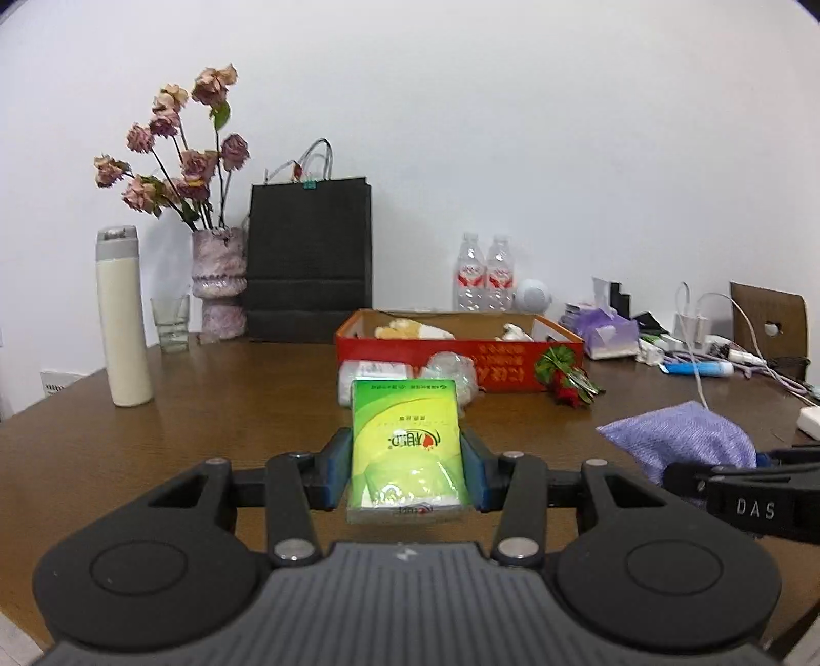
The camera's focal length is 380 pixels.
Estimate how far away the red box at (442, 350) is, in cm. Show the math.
Physical span ~ 32.8 cm
Endpoints: (336, 348), (583, 354)
Span in the image = sqrt((583 - 336)**2 + (354 - 348)**2) = 247 px
Depth = focal length * physical span / span in the image = 380 * 32.8 / 247 = 50.5 cm
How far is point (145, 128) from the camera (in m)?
0.561
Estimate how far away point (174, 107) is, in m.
0.550
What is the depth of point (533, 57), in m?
0.713
